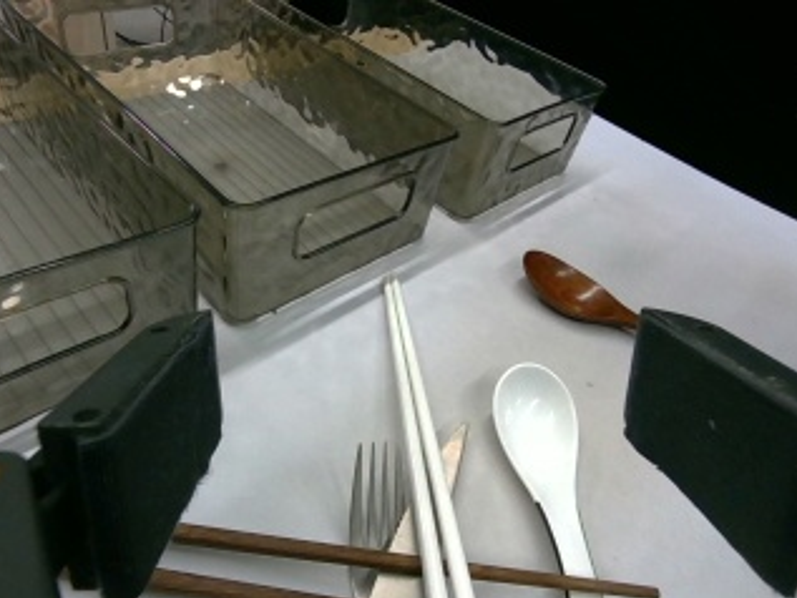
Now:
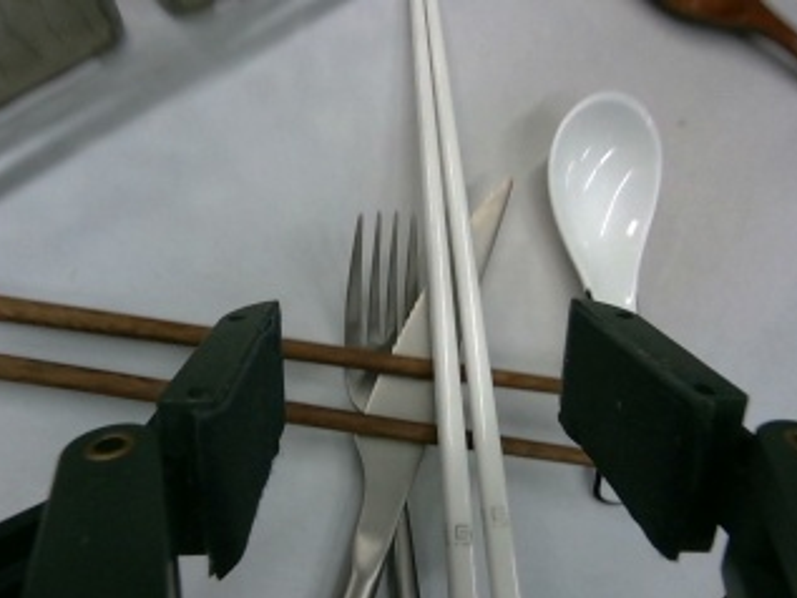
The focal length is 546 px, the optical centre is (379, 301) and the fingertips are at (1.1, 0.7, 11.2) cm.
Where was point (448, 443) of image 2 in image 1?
out of view
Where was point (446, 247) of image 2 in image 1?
[424, 471]
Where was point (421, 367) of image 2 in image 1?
[411, 562]
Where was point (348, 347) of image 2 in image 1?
[351, 547]
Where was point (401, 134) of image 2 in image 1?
[385, 397]
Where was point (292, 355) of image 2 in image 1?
[304, 555]
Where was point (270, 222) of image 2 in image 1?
[291, 458]
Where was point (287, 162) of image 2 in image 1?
[304, 416]
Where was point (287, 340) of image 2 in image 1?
[303, 541]
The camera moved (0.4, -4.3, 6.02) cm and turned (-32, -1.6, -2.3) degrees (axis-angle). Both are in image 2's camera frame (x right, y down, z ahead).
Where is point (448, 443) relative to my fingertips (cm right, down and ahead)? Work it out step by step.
In image 1: out of view, so can't triangulate
Depth ≈ 15.4 cm
Right of the camera = (x − centre x) × depth / focal length = (448 − 379) × 15.4 / 546 = 1.9 cm
Down from the camera = (y − centre y) × depth / focal length = (443 − 301) × 15.4 / 546 = 4.0 cm
Offset = (right, down, depth) − fingertips = (1.9, 4.0, 15.4) − (1.1, 0.7, 11.2) = (0.8, 3.3, 4.2) cm
Between the fingers? no
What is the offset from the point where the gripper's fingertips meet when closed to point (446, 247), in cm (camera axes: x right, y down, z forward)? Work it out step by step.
In image 1: (424, 471)
Lens distortion: small
Corrected for the turn = (424, 471) rotated by (32, 1.6, 2.3) degrees = (439, 160)
Parallax in y = 160 − 247 = -87 px
Pixels from centre = 160 − 301 = -141 px
Depth = (focal length × move down − pixels from centre × move ahead) / parallax = (546 × (-4.3) − (-141) × 6.02) / (-87) = (-2347.8 − (-848.82)) / (-87) = -1498.98 / (-87) = 17.2 cm
Right of the camera = (x − centre x) × depth / focal length = (446 − 379) × 17.2 / 546 = 2.1 cm
Down from the camera = (y − centre y) × depth / focal length = (247 − 301) × 17.2 / 546 = -1.7 cm
Offset = (right, down, depth) − fingertips = (2.1, -1.7, 17.2) − (1.1, 0.7, 11.2) = (1.0, -2.4, 6.0) cm
Between the fingers? no
